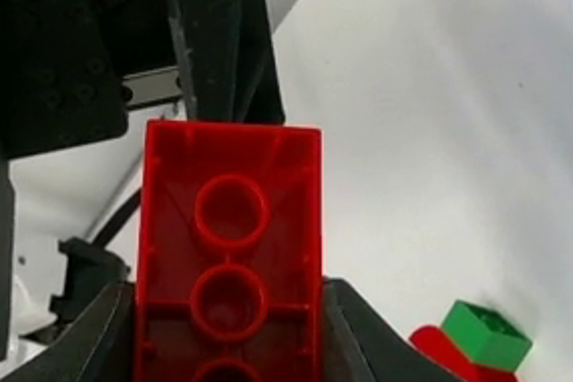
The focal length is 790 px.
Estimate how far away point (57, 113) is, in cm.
23.5
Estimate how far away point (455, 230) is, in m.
0.481
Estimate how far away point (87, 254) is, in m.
0.605
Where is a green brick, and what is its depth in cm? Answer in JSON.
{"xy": [483, 336], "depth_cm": 39.8}
